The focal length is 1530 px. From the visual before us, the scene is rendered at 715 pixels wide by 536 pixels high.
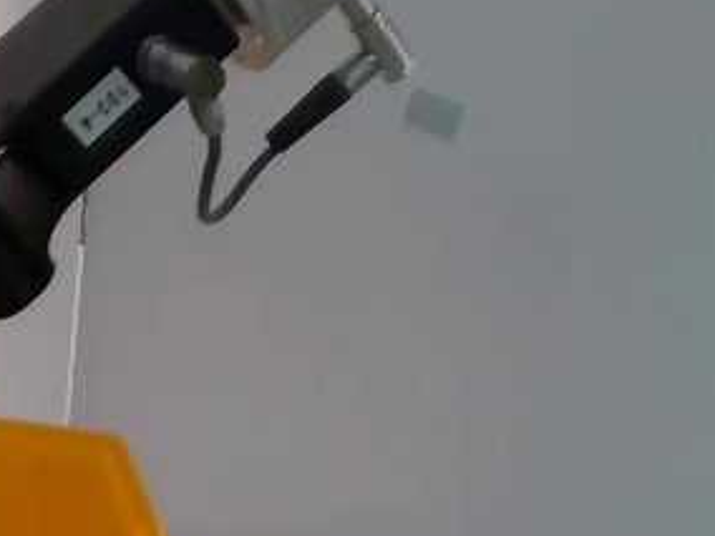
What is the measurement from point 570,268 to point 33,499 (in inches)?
15.13

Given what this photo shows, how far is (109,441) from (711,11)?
438 mm

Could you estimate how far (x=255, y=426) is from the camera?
897mm

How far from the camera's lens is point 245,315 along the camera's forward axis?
89.6 cm

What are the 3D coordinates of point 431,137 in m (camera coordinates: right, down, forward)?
(0.042, -0.074, 0.863)

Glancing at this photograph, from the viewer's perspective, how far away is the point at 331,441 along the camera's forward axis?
885 mm

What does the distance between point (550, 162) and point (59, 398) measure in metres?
0.325

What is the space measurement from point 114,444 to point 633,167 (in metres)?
0.389

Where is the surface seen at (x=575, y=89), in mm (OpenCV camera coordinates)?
(119, -98, 842)

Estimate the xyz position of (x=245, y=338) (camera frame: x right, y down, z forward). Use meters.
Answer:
(-0.066, 0.041, 0.897)

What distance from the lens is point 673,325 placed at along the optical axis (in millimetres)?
835

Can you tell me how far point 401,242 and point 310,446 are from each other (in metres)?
0.131

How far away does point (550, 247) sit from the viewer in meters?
0.849

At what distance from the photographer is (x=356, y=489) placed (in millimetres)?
882

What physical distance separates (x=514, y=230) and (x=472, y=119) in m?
0.066

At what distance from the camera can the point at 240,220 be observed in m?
0.894

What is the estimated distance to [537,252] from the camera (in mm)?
851

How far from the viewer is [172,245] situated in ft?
2.972
